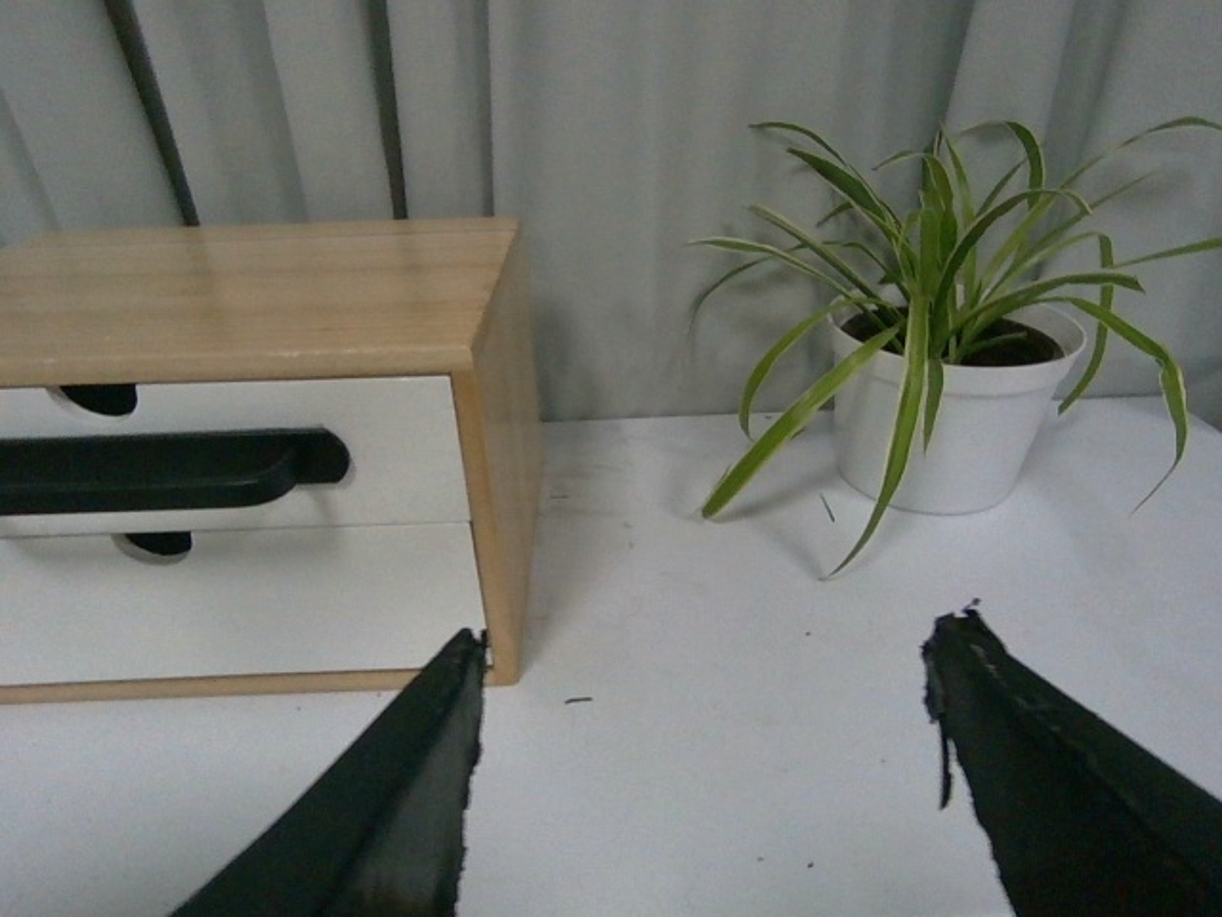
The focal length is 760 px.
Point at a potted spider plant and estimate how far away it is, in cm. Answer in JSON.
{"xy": [948, 306], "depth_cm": 53.8}
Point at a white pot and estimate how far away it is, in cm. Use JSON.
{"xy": [995, 405], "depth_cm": 50.5}
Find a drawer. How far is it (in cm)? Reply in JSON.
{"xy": [273, 600], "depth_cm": 39.3}
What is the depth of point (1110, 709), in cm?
41.2
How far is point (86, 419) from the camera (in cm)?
34.1
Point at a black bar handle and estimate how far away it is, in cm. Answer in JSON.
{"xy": [235, 467], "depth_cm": 32.7}
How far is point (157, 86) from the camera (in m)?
0.546
